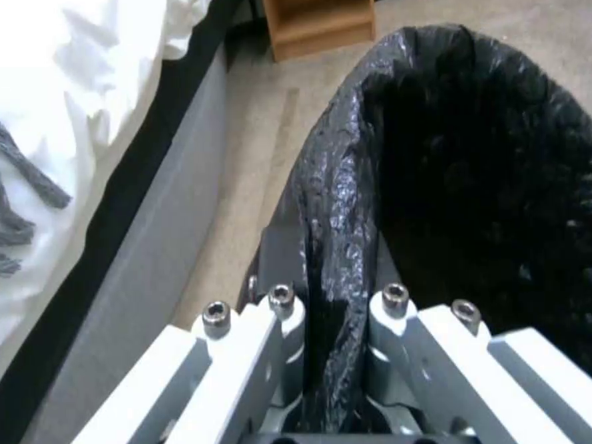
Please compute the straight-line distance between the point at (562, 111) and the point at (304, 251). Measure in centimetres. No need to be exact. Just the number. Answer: 16
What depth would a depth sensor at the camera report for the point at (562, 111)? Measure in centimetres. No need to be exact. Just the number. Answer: 17
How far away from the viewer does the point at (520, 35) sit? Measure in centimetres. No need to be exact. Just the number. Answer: 103
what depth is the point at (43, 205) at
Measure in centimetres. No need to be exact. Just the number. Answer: 34
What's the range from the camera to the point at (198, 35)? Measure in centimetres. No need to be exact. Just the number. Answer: 86
